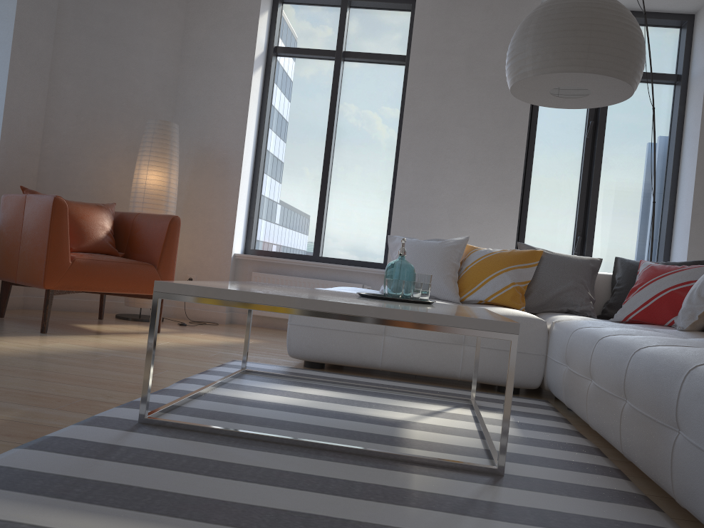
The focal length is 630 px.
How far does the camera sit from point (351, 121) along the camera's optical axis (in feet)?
18.7

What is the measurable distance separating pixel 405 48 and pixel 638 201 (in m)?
2.43

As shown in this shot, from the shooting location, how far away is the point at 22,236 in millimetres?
3815

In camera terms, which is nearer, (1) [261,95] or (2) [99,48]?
(2) [99,48]

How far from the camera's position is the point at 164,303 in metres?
5.35

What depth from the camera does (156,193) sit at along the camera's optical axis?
4802 millimetres

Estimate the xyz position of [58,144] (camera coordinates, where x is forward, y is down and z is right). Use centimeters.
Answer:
(484, -92, -225)

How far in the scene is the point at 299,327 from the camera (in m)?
3.34

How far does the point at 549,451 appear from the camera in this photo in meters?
2.12

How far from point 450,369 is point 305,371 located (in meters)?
0.75

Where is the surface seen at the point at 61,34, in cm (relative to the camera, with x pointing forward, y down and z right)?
(481, -175, -221)

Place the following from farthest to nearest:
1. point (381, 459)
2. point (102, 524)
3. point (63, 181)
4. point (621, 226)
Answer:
point (621, 226) > point (63, 181) > point (381, 459) > point (102, 524)

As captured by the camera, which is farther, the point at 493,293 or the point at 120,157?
the point at 120,157

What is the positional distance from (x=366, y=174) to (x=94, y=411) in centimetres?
395

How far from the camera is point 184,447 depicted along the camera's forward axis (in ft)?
5.64

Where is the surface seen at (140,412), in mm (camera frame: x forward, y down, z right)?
(1910, 450, -640)

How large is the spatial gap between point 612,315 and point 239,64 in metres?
3.56

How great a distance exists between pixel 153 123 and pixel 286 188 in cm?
134

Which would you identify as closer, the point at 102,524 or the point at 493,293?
the point at 102,524

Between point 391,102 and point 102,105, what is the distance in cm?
242

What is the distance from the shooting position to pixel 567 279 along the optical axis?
3847 millimetres

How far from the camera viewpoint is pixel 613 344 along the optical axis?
2192 mm

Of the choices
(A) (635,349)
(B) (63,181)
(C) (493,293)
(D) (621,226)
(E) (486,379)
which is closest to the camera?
(A) (635,349)
